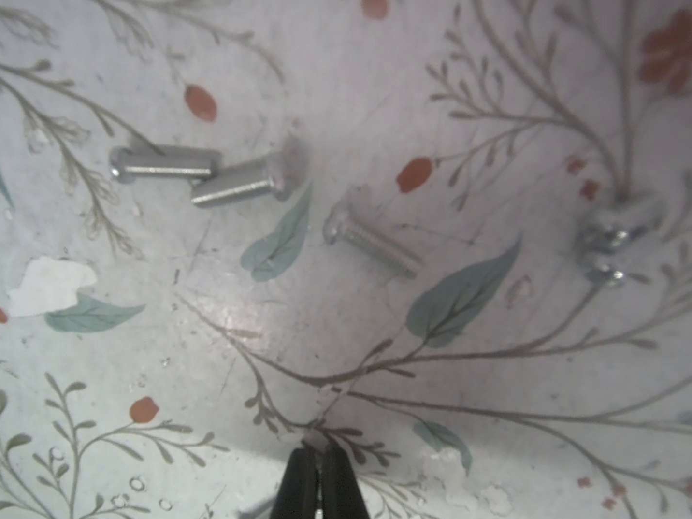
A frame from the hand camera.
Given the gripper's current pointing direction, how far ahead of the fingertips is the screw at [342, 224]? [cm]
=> 1.0
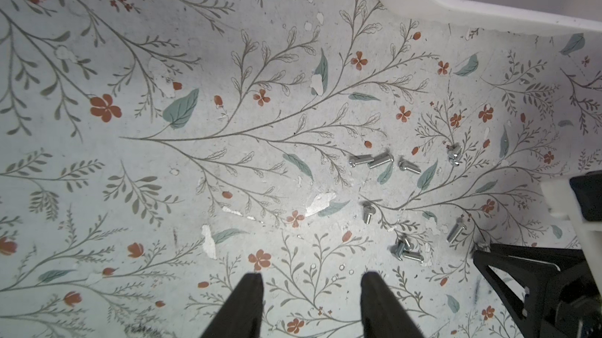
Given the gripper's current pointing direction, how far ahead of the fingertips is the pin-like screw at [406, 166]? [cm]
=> 13.4
